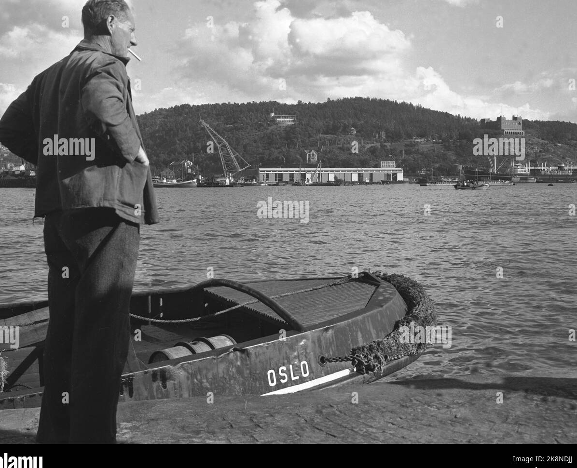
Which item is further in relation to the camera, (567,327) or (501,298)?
(501,298)

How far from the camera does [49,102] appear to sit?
3.31 m

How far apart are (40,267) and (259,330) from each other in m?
18.9

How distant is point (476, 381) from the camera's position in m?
5.11

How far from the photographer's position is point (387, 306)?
30.7 feet

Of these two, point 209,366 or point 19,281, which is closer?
point 209,366

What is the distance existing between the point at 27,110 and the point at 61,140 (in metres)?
0.57

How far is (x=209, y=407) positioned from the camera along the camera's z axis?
4.48 meters

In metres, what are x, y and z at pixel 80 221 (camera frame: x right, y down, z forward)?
(-1.04, -0.06, 3.10)

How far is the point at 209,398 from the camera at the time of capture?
473 centimetres

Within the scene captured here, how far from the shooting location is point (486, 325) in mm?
14247

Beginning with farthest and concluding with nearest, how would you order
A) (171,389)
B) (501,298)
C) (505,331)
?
(501,298)
(505,331)
(171,389)

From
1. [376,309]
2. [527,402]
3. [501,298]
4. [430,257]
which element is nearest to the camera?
[527,402]

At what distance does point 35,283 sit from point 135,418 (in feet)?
61.1

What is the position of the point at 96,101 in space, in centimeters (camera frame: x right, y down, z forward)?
(-91, -63, 293)

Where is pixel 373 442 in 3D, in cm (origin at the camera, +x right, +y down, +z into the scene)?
(51, 126, 376)

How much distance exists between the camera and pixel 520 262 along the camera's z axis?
25318 millimetres

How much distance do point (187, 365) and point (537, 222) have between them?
4727 cm

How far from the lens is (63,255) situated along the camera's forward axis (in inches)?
130

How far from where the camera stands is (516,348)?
12.3 meters

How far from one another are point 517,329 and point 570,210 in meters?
55.6
